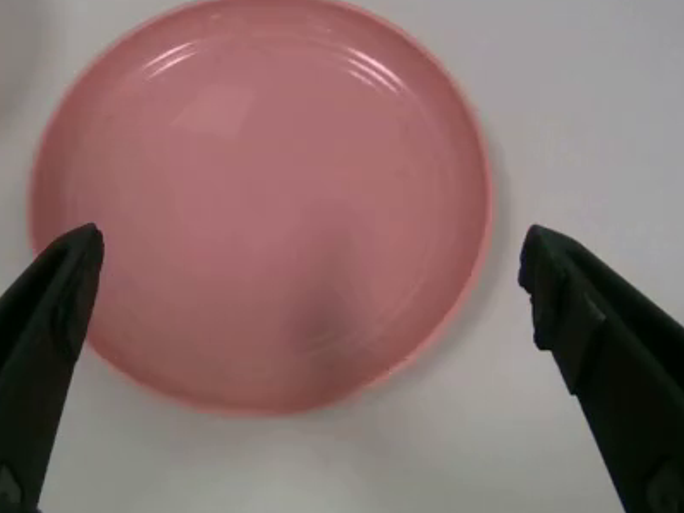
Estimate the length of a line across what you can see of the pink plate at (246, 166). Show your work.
Physical span ≈ 16.8 cm
Edge pixels: (160, 17), (370, 381)
Span in pixels = sqrt((370 - 160)^2 + (381 - 17)^2) = 420 px
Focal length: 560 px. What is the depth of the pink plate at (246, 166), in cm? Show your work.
Depth = focal length * physical span / span in pixels = 560 * 16.8 / 420 = 22.4 cm
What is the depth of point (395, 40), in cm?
22.1
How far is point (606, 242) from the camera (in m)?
0.21
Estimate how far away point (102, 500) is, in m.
0.19
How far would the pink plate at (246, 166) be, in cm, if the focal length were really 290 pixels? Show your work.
Depth = focal length * physical span / span in pixels = 290 * 16.8 / 420 = 11.6 cm
